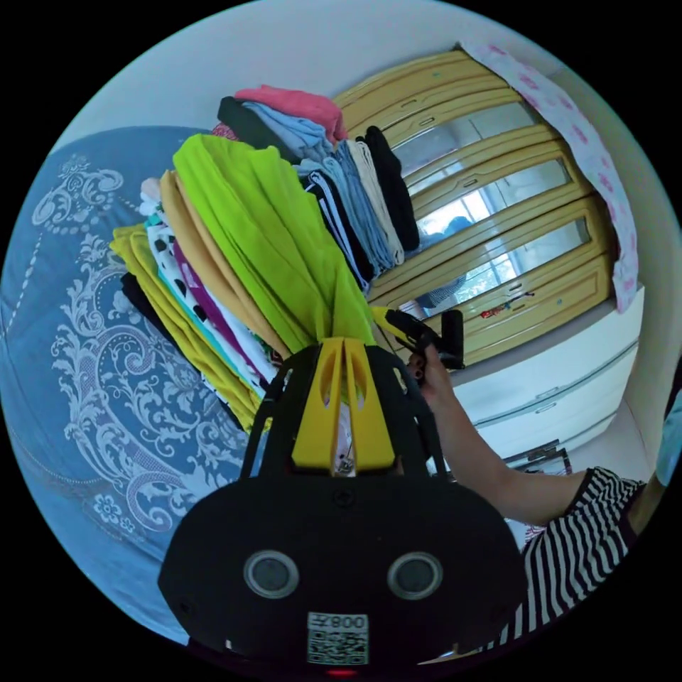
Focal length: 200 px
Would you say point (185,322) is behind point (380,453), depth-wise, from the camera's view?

Yes.

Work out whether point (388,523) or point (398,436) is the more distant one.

Point (398,436).

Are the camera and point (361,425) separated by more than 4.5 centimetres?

Yes.

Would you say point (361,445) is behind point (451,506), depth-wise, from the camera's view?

Yes.

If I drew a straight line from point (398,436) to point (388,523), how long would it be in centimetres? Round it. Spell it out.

Three centimetres.

